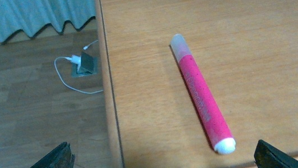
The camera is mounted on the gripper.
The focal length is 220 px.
**Question:** I need to know which of the plug seen at column 76, row 59 and the pink marker seen at column 202, row 94 is farther from the camera.
(1) the plug
(2) the pink marker
**Answer:** 1

**Question:** Kindly provide the distance between the pink marker seen at column 202, row 94 and the plug seen at column 76, row 59.
(1) 92.1 centimetres
(2) 27.2 centimetres
(3) 14.8 centimetres
(4) 50.1 centimetres
**Answer:** 1

**Question:** What's the actual width across the pink marker seen at column 202, row 94?
**Answer:** 1.6 centimetres

